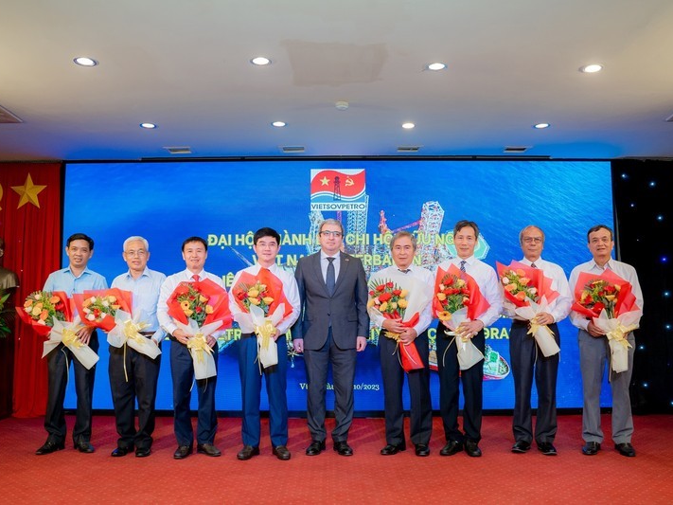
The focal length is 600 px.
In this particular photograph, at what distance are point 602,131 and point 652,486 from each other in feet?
10.6

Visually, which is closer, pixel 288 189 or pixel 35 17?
pixel 35 17

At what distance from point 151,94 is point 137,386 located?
2218 millimetres

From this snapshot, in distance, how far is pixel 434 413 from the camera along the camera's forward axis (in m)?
6.23

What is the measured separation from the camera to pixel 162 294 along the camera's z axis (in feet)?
14.7

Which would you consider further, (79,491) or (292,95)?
(292,95)

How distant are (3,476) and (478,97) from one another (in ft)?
14.2

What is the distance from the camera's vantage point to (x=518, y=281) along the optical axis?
173 inches

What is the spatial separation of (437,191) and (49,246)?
429cm

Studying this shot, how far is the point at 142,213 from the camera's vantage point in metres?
6.61

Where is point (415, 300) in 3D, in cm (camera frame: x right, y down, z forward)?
(57, 35, 442)

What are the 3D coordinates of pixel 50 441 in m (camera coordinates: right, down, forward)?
(-2.21, 1.46, 4.67)

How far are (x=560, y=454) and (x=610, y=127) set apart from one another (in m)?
2.93

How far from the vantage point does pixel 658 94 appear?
4.65m

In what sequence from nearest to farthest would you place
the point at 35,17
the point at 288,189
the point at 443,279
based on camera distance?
the point at 35,17 → the point at 443,279 → the point at 288,189

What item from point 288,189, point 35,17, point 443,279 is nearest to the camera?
point 35,17

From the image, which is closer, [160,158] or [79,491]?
[79,491]

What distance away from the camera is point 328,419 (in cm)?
619

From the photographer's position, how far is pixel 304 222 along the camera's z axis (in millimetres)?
6534

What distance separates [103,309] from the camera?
4.39m

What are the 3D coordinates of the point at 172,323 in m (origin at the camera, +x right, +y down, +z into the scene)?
(-1.20, 0.52, 4.42)

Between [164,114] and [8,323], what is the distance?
9.81 feet

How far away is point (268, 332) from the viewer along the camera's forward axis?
4.39 metres
